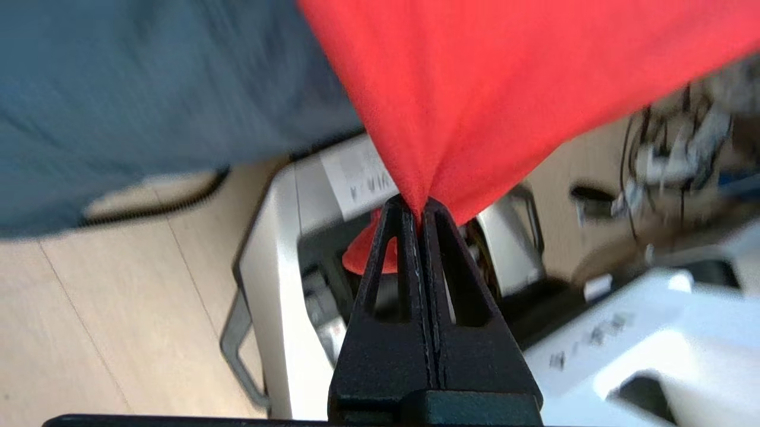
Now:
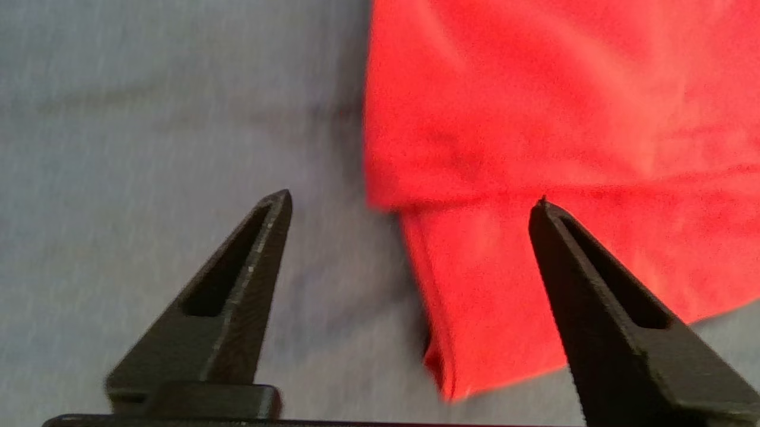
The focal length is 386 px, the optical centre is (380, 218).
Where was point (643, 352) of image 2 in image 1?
on the gripper
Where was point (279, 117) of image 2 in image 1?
out of view
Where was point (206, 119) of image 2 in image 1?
out of view
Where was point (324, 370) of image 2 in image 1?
out of view
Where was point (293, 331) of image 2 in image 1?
out of view
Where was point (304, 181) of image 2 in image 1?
out of view
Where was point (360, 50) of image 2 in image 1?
out of view
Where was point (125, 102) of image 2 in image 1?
out of view
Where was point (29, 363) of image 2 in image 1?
out of view
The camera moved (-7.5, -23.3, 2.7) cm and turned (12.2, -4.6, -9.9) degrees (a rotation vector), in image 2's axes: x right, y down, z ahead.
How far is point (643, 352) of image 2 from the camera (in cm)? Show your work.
Same point in image 1: it moves with the camera, so can't triangulate
Depth by eye ≈ 7.1 cm
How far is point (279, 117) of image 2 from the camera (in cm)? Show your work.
Same point in image 1: out of view, so can't triangulate
Depth by eye ≈ 14.0 cm
